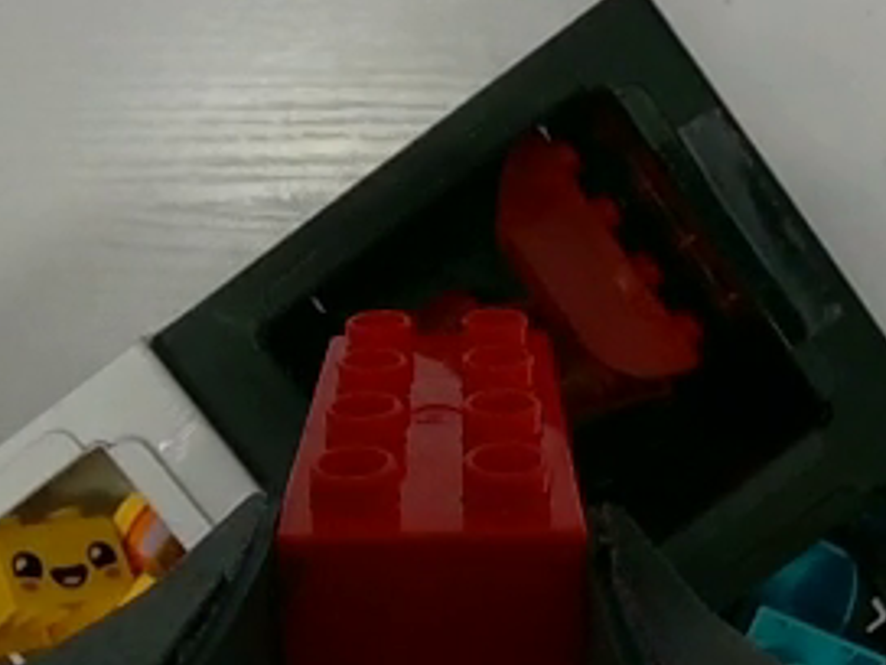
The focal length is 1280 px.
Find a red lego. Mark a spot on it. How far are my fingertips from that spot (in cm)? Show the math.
Where the fingertips would meet: at (439, 521), depth ≈ 14.9 cm
Red lego: at (434, 539), depth ≈ 13.0 cm
Ahead = object depth − fingertip depth = 13.0 − 14.9 = -1.9 cm
Right of the fingertips ≈ 0.0 cm
Down from the fingertips ≈ 0.0 cm
Straight-line distance = √(ahead² + right² + down²) = √((-1.9)² + 0.0² + 0.0²) = 1.9 cm
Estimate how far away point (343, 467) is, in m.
0.142
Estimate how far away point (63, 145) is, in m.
0.345
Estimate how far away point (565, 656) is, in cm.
13.4
